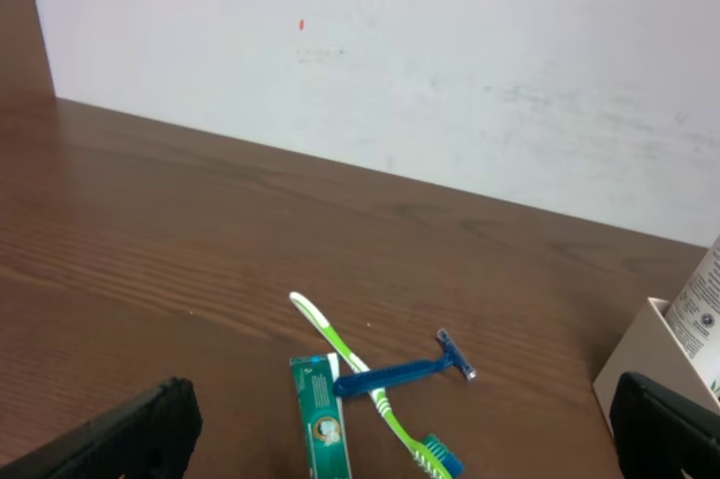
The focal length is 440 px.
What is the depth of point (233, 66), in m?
0.57
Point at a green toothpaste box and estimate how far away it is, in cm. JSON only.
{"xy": [315, 369], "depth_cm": 29.3}
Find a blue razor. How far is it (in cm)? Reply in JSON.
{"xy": [357, 384], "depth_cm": 28.5}
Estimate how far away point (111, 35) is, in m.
0.57
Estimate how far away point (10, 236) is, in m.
0.36
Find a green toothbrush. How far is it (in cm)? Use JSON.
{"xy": [428, 451], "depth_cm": 26.0}
